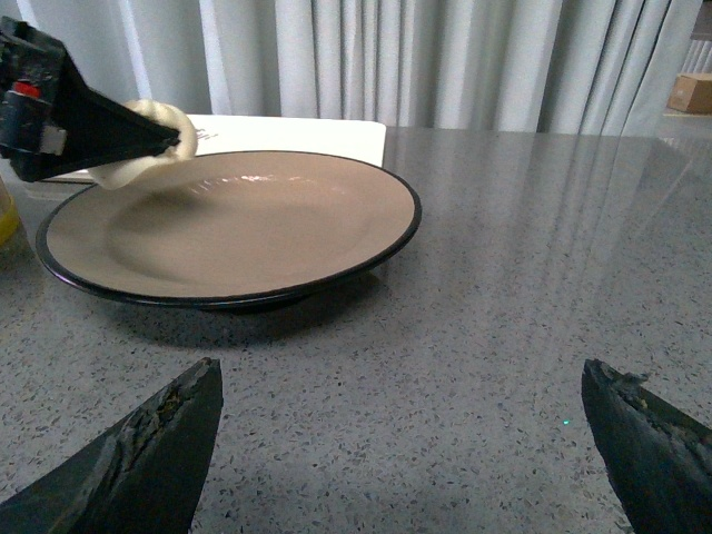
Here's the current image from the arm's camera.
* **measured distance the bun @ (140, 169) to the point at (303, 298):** 13.6 cm.
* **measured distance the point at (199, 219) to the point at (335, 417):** 19.8 cm.
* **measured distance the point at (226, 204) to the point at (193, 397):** 28.2 cm.
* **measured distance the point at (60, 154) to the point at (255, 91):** 51.5 cm.
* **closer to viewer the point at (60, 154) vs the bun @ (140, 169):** The point at (60, 154).
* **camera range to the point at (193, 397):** 8.5 cm.
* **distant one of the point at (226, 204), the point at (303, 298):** The point at (226, 204).
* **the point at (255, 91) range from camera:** 69.7 cm.
